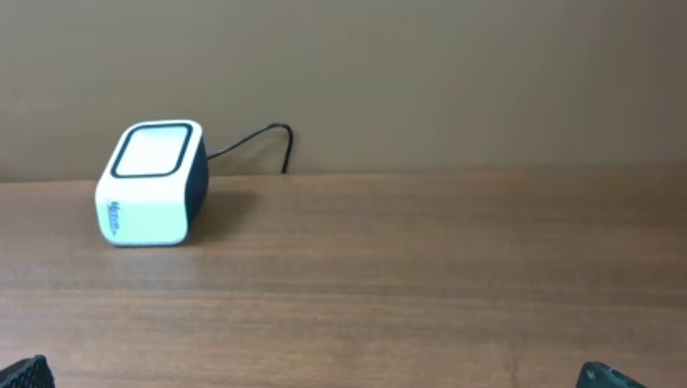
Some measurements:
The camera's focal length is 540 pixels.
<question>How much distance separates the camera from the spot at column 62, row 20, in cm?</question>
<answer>About 59.0 cm.</answer>
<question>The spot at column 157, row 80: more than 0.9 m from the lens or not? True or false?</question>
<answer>False.</answer>
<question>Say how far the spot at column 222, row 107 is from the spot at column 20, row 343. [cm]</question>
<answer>About 32.9 cm.</answer>
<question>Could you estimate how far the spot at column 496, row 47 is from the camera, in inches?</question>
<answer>About 22.3 in.</answer>
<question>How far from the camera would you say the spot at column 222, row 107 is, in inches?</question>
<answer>About 24.5 in.</answer>
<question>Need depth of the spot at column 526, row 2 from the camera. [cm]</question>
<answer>About 54.3 cm.</answer>
